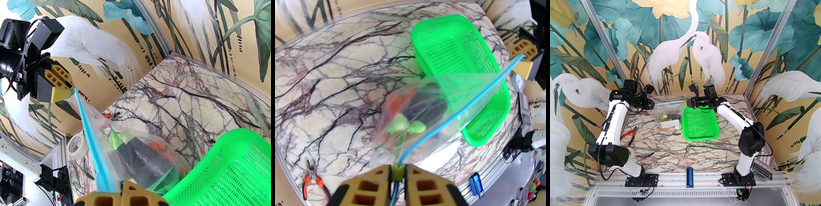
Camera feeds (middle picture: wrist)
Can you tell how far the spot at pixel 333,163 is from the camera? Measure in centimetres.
33 cm
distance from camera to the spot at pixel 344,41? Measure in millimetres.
391 mm
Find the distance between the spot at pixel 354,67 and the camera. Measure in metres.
0.39 m
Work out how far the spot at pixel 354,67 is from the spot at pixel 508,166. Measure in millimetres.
786 mm
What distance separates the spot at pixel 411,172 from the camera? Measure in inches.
3 in
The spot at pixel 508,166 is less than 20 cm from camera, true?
no
